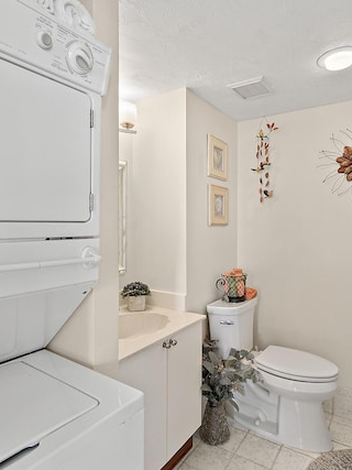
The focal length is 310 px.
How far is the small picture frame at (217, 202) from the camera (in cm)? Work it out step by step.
Endpoints: (218, 185), (218, 226)
Actual size ≈ 33.2 cm
Size in pixels = 226 - 185 = 41 px
Distance from the camera = focal length * actual size / size in pixels = 310 * 33.2 / 41 = 251.0 cm
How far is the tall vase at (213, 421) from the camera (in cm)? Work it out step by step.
Endpoints: (209, 401), (209, 445)
Actual size ≈ 29.2 cm
Size in pixels = 445 - 401 = 44 px
Distance from the camera = focal length * actual size / size in pixels = 310 * 29.2 / 44 = 205.7 cm
